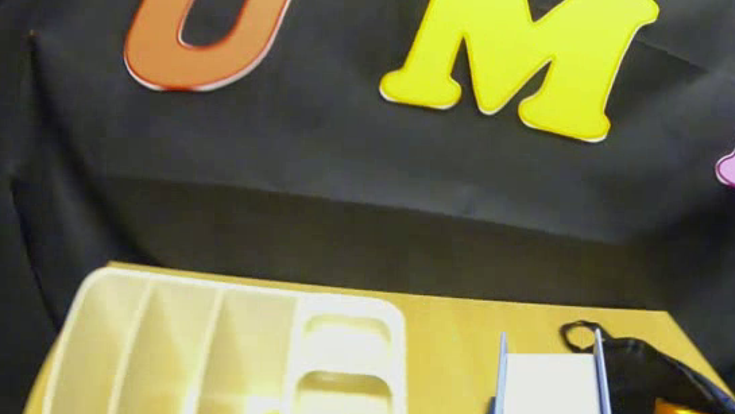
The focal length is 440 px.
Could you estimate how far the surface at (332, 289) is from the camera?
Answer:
~727 millimeters.
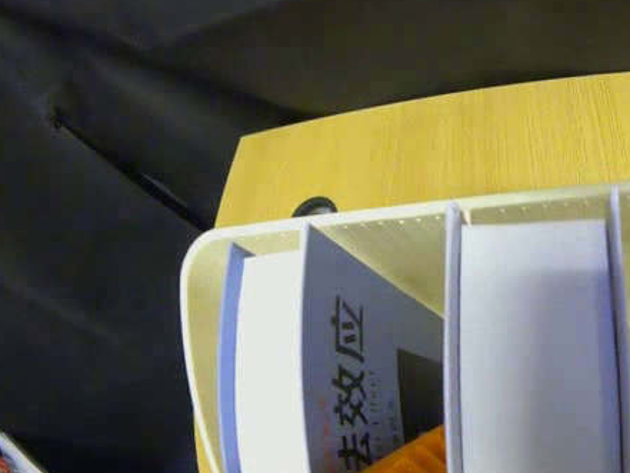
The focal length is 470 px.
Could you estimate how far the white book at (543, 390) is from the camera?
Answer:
~92 millimeters.
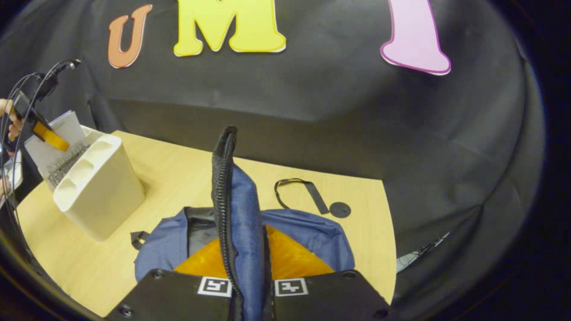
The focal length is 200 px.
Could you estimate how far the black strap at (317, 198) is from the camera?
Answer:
~489 millimeters.
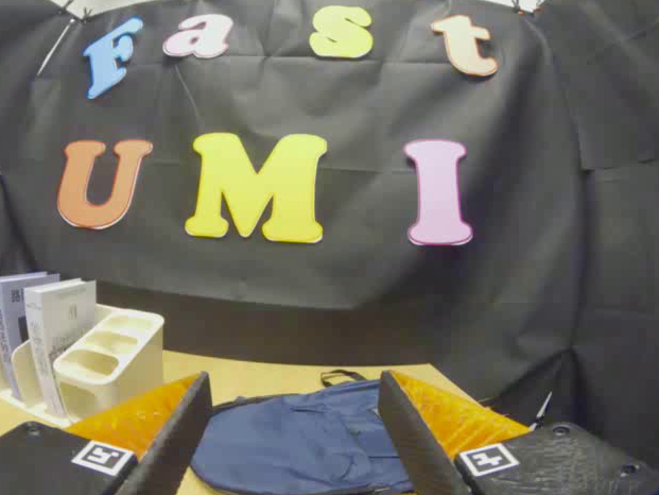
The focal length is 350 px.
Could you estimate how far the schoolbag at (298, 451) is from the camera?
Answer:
~362 millimeters.
